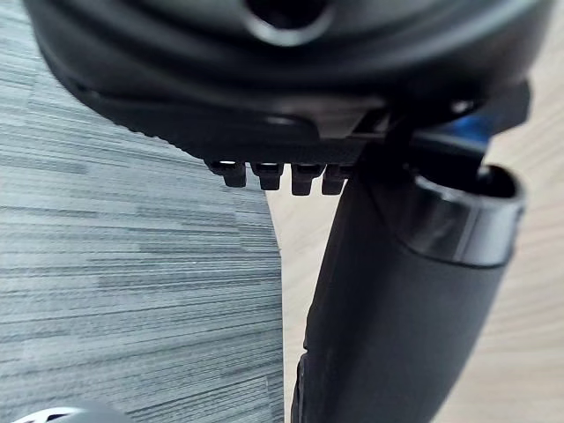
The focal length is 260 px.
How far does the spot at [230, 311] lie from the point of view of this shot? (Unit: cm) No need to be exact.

around 67 centimeters

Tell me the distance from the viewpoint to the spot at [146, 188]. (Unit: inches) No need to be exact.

around 28 inches

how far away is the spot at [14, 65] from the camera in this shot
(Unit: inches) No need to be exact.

around 26 inches

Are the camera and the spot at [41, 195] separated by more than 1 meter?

no

